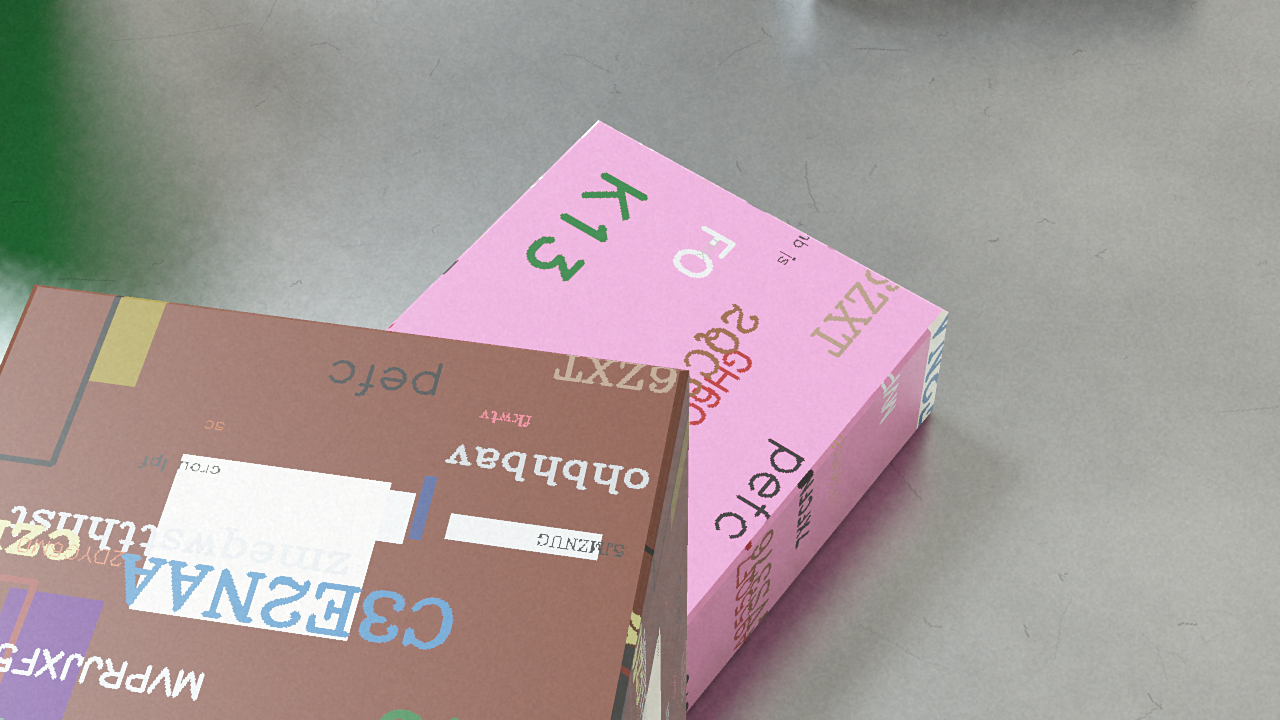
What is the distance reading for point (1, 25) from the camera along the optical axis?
46.4 cm

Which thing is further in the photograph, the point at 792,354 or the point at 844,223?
the point at 844,223

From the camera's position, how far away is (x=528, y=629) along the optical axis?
0.630 feet

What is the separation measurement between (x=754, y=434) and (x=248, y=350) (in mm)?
164

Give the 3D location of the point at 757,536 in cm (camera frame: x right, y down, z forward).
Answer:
(1.9, 2.8, 35.3)

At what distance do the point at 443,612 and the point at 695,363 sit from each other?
18.2 centimetres

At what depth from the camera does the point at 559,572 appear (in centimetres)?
19.5

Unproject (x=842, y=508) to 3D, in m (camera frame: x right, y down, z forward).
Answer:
(0.035, 0.026, 0.385)

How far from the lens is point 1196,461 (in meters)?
0.40

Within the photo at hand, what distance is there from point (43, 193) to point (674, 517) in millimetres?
257

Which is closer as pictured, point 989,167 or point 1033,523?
point 1033,523

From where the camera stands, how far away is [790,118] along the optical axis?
1.463 feet

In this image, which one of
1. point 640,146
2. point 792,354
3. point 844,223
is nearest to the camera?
point 792,354

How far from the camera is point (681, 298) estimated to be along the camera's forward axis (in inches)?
14.99

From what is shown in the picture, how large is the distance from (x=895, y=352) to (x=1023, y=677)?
0.06m

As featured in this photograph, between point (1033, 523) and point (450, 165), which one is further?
point (450, 165)

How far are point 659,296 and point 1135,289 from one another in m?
0.10

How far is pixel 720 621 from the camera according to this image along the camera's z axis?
0.36 meters

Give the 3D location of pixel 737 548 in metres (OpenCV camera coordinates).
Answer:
(0.015, 0.030, 0.351)

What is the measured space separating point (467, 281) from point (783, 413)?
2.37 inches

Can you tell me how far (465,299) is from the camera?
381 mm

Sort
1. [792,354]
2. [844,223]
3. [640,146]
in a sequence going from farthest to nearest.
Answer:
[844,223] → [640,146] → [792,354]

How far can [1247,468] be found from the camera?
0.40 m
